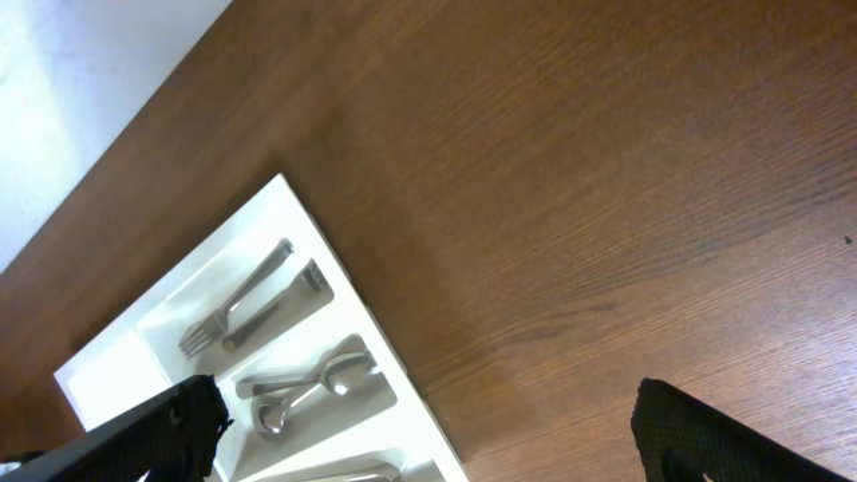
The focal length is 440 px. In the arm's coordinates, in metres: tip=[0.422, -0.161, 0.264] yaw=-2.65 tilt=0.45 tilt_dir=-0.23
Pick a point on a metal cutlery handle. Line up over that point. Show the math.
Metal cutlery handle: pixel (281, 252)
Spot straight below the gripper: (543, 241)
Gap right in the image ≈ -0.249 m
Gap up in the image ≈ -0.023 m
Image right, in the arm's axes = (cos(yaw), sin(yaw)) = (cos(-2.65), sin(-2.65)) = (-0.882, -0.472)
Image up, in the arm's axes = (-sin(yaw), cos(yaw)) = (0.472, -0.882)
Move = gap right × image right + gap up × image up = -0.249 × (-0.882, -0.472) + (-0.023) × (0.472, -0.882) = (0.209, 0.138) m
New position = tip + move = (0.422, -0.161) + (0.209, 0.138) = (0.631, -0.023) m
Distance to move = √(0.209² + 0.138²) = 0.250 m
Lined up before moving (within 0.02 m)? 0.250 ≥ 0.02, so no
